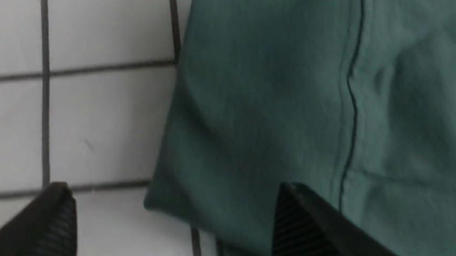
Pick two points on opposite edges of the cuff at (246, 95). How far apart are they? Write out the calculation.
True span: about 6.1 cm
Opposite edges: (176, 80), (354, 120)
Apparent span = sqrt((354 - 176)^2 + (120 - 80)^2) = 182 px
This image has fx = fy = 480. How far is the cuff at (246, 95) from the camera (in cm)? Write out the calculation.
Distance from the camera = focal length * true span / apparent span = 480 * 6.1 / 182 = 16.1 cm
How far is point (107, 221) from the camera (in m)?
0.159
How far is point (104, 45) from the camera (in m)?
0.179
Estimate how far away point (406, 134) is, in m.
0.161
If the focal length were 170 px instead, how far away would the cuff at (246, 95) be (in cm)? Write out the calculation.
Distance from the camera = focal length * true span / apparent span = 170 * 6.1 / 182 = 5.7 cm
